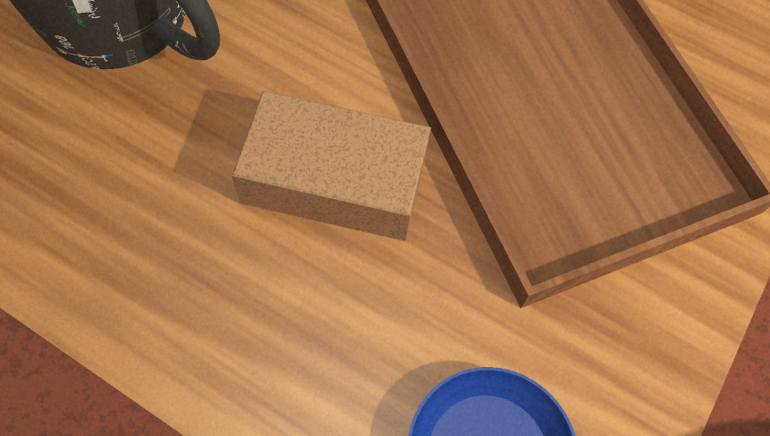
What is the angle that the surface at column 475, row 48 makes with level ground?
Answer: 0°
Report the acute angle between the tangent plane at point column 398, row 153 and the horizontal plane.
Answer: 0°
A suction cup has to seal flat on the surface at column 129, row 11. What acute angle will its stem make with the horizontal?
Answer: 5°
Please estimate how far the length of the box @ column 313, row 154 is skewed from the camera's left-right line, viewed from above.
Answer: 13°
